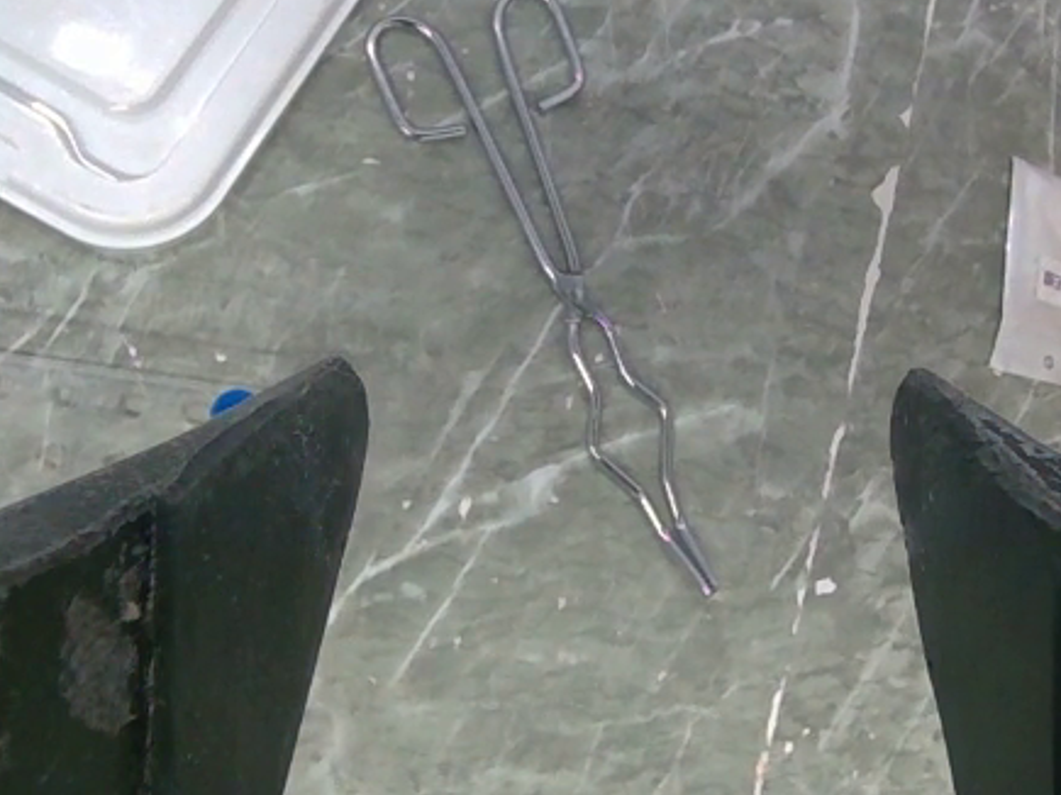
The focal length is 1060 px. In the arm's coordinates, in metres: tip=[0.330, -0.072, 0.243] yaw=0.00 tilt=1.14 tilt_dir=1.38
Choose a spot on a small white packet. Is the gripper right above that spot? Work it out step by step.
Small white packet: at (1047, 345)
Where the gripper would land: (392, 443)
Gap right in the picture ≈ 0.277 m
Gap up in the picture ≈ 0.051 m
Picture right, in the arm's axes = (cos(yaw), sin(yaw)) = (cos(0.00), sin(0.00)) = (1.000, 0.000)
Picture up, in the arm's axes = (-sin(yaw), cos(yaw)) = (0.000, 1.000)
Move = gap right × picture right + gap up × picture up = 0.277 × (1.000, 0.000) + 0.051 × (0.000, 1.000) = (0.277, 0.051) m
Target = tip + move = (0.330, -0.072) + (0.277, 0.051) = (0.607, -0.021) m
Length of the move = √(0.277² + 0.051²) = 0.282 m
Lined up (within 0.02 m)? 0.282 ≥ 0.02, so no
